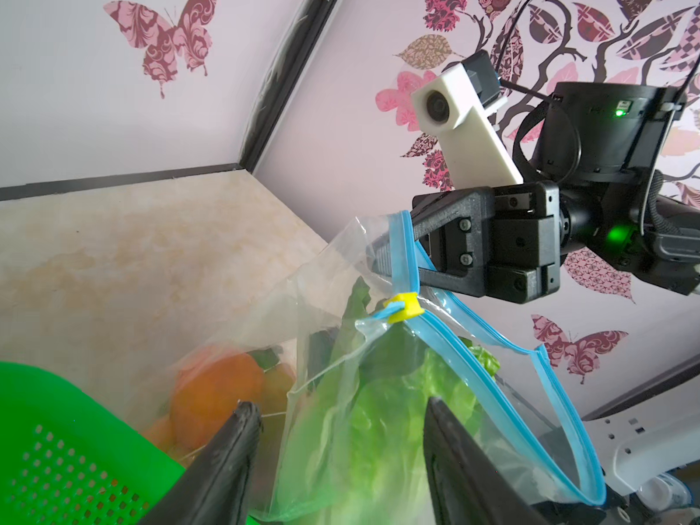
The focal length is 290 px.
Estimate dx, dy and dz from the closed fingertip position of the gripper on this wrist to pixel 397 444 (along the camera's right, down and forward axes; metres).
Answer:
(0.028, 0.040, 0.060)

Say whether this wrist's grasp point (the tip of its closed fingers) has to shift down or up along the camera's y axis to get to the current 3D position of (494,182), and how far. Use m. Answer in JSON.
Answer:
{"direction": "up", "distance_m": 0.098}

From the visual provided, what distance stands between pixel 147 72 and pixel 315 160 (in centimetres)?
36.8

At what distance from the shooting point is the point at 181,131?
529 millimetres

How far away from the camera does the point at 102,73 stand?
362mm

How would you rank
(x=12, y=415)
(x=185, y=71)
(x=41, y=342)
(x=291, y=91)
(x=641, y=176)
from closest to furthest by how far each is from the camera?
(x=12, y=415) → (x=641, y=176) → (x=41, y=342) → (x=185, y=71) → (x=291, y=91)

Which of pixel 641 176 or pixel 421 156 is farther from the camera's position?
pixel 421 156

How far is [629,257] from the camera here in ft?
0.752

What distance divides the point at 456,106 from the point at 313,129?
0.569 metres

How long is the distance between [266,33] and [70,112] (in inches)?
14.64

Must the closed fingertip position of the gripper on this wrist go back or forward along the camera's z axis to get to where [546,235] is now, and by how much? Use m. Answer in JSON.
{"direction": "forward", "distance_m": 0.079}

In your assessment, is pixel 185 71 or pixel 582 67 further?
pixel 582 67

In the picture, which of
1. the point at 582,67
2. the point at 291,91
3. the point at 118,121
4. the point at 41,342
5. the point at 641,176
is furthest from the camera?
the point at 291,91

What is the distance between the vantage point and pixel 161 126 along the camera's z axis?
48.5 centimetres

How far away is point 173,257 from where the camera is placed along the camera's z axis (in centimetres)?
39.4

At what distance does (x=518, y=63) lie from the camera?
53.6 centimetres

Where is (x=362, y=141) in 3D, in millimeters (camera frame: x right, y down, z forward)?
(27, -260, 661)

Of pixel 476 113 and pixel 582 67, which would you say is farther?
pixel 582 67

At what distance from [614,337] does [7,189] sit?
1.048 meters

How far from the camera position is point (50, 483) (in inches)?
6.70

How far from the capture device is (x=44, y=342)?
0.827 ft

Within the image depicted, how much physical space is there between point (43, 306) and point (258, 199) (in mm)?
412

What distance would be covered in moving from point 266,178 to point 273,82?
8.46 inches

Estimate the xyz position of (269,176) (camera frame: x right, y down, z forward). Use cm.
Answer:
(-21.3, -21.3, 75.9)

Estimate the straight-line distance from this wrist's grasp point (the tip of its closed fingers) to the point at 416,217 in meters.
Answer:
0.129

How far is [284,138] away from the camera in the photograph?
0.714 m

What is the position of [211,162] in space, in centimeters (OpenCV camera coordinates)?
(-32.0, -21.5, 65.3)
